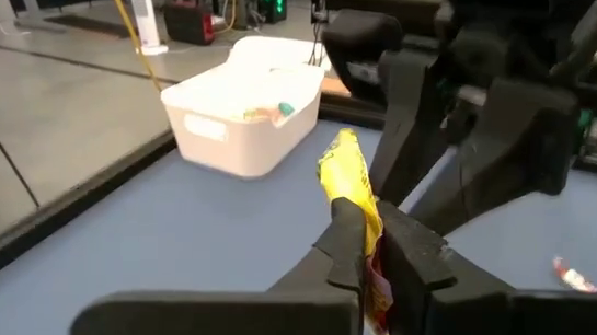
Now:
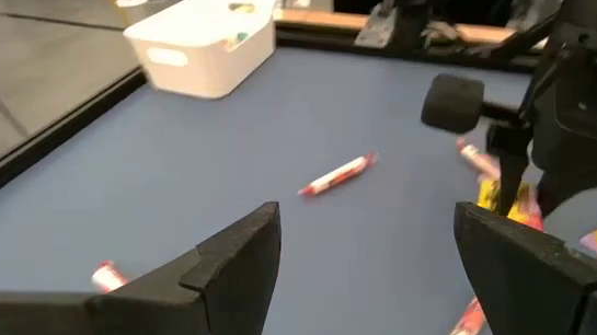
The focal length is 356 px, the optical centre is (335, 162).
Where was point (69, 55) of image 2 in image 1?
[83, 95]
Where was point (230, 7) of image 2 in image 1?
[269, 71]
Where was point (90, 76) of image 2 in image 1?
[100, 118]
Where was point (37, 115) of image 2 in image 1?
[40, 153]
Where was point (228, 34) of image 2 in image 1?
[265, 102]
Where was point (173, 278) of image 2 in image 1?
on the gripper
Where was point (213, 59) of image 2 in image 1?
[256, 137]
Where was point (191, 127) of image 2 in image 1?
[225, 213]
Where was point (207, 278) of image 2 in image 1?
on the gripper
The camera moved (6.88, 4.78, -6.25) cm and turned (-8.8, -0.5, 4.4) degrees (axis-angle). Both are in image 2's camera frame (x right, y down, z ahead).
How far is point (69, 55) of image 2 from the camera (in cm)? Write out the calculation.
Match in image 1: (83, 95)
Lens distortion: small
Without the rotation = (83, 95) rotated by (8.8, 0.5, -4.4) degrees = (72, 57)
Shift in x = 72 - 69 = 3 px, too small to triangulate
Depth by eye ≈ 259.5 cm
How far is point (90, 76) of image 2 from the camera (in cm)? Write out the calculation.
Match in image 1: (100, 118)
Lens distortion: small
Without the rotation = (100, 118) rotated by (8.8, 0.5, -4.4) degrees = (93, 80)
Shift in y = 80 - 76 = 4 px, too small to triangulate
Depth by eye ≈ 235.7 cm
